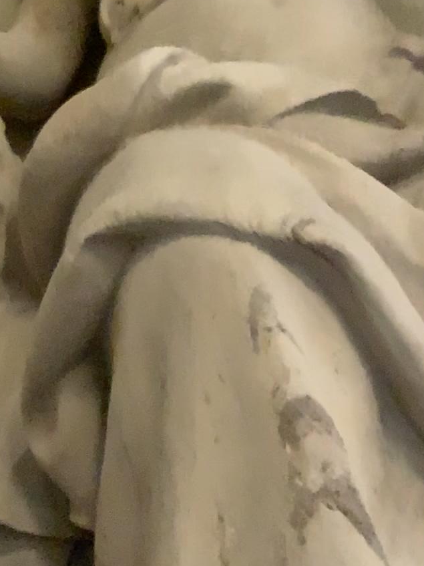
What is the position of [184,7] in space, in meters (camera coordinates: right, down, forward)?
(-0.05, -0.53, 2.07)

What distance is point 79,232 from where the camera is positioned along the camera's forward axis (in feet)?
4.30

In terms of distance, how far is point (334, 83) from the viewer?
1729 millimetres

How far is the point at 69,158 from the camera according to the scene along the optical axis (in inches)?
62.8

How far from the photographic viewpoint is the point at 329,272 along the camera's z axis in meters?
1.18

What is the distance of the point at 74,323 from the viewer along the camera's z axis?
53.1 inches

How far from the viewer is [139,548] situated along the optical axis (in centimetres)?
120

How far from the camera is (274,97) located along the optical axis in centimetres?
163

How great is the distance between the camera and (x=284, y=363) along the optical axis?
42.8 inches

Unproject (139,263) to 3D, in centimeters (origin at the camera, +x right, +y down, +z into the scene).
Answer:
(-8, -2, 125)

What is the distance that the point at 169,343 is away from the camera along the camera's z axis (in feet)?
3.81

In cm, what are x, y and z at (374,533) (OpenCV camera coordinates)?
(15, 24, 105)
